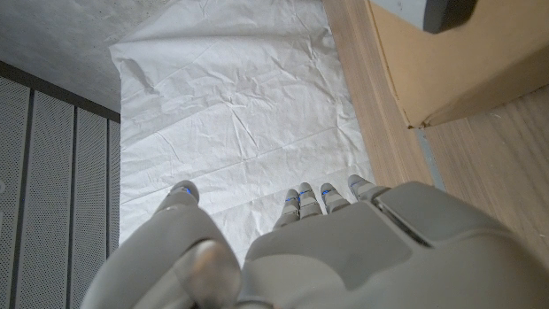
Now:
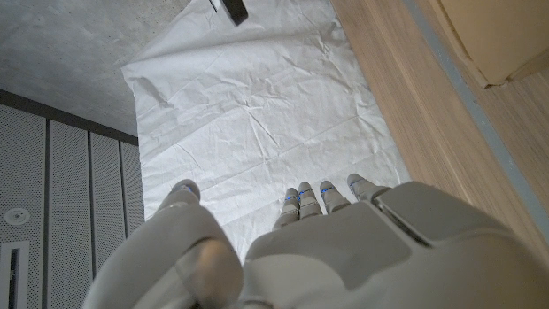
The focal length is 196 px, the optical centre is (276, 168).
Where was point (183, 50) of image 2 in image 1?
[174, 36]
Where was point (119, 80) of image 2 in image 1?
[109, 57]
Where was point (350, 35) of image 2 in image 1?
[338, 45]
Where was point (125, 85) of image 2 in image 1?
[113, 64]
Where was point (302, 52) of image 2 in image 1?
[290, 55]
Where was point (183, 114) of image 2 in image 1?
[168, 103]
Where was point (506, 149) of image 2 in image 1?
[445, 187]
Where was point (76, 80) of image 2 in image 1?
[64, 52]
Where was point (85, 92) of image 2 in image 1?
[73, 66]
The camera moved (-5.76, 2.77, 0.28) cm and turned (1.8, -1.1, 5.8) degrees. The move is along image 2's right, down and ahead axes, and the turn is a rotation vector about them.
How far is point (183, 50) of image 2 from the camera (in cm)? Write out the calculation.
In image 1: (174, 36)
Lens distortion: small, but non-square pixels can throw off triangulation
Depth ≈ 78.0 cm
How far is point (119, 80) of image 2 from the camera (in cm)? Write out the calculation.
In image 1: (109, 57)
Lens distortion: small, but non-square pixels can throw off triangulation
Depth ≈ 109.3 cm
